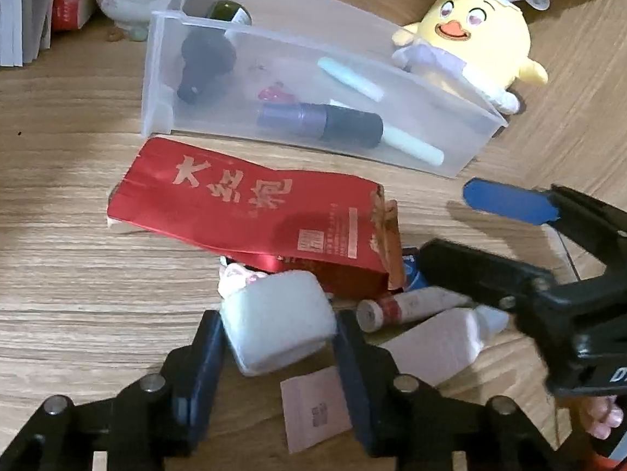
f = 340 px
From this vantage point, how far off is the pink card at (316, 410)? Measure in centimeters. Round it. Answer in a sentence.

From where the picture was taken, the pink card at (316, 410) is about 11 centimeters away.

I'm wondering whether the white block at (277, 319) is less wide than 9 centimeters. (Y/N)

Y

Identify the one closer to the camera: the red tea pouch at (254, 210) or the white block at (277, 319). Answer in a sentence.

The red tea pouch at (254, 210) and the white block at (277, 319) differ in depth, and the closer of them is the white block.

